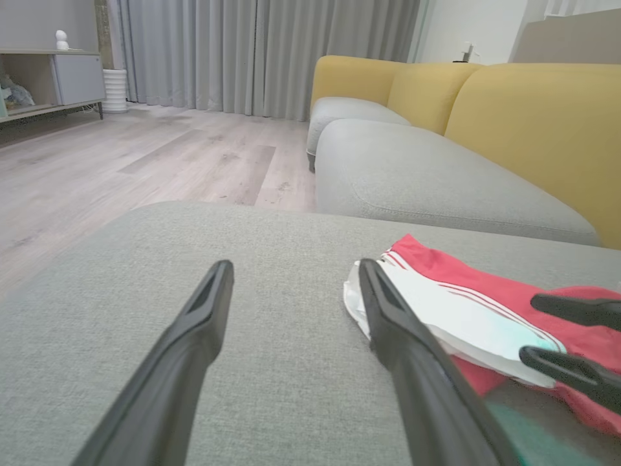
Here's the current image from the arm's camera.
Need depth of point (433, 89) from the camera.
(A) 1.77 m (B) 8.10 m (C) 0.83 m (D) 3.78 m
A
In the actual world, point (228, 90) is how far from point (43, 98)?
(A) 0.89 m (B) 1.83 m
B
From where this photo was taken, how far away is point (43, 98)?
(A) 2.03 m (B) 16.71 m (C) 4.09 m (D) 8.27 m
A
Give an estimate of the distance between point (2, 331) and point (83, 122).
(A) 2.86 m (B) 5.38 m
A
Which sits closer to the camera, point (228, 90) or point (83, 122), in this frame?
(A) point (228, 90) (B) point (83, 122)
B
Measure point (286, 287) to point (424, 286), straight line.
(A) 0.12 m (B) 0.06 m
A
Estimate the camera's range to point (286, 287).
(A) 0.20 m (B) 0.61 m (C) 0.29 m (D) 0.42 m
C
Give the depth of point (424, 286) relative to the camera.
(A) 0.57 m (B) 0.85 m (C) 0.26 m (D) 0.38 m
C
